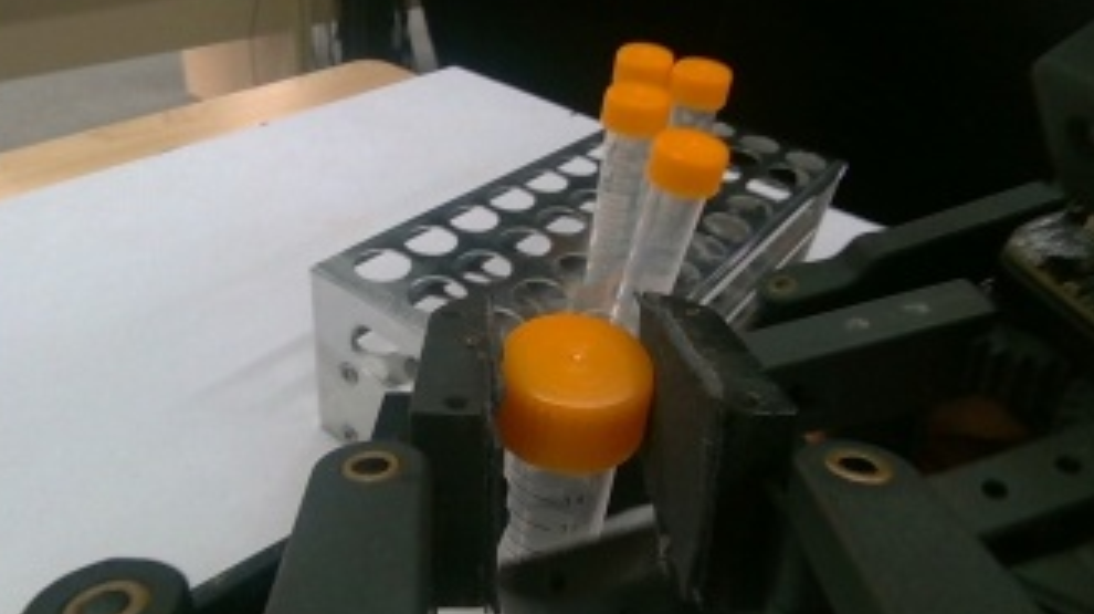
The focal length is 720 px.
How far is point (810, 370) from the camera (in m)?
0.130
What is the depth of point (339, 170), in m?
0.440
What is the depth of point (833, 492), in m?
0.066
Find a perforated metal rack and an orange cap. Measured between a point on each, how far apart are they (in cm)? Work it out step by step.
Perforated metal rack: at (495, 243), depth ≈ 25.2 cm
Orange cap: at (578, 373), depth ≈ 9.3 cm
Gap across the image ≈ 4.0 cm
Depth gap = 25.2 − 9.3 = 15.9 cm
Total distance = √(gap across the image² + depth gap²) = √(4.0² + 15.9²) = 16.4 cm
